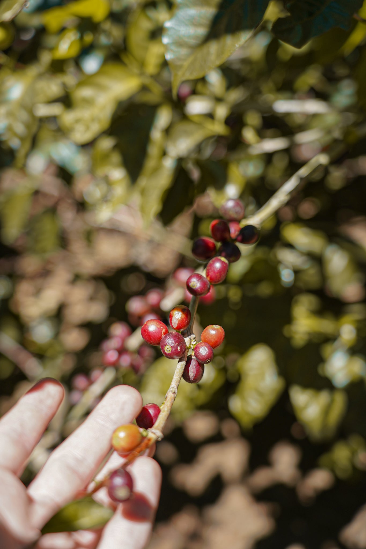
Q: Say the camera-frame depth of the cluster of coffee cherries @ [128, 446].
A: 23.3 cm
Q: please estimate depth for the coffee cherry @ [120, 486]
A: 23.4 cm
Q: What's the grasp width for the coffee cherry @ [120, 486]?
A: 1.1 cm
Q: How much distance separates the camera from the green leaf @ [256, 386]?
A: 38.1 cm
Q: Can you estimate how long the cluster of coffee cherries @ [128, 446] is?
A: 4.6 cm
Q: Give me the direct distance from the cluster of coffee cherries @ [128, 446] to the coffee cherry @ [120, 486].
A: 1.9 cm
